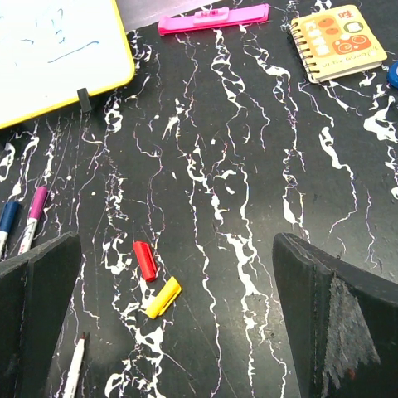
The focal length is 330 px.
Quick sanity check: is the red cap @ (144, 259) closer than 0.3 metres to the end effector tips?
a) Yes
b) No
a)
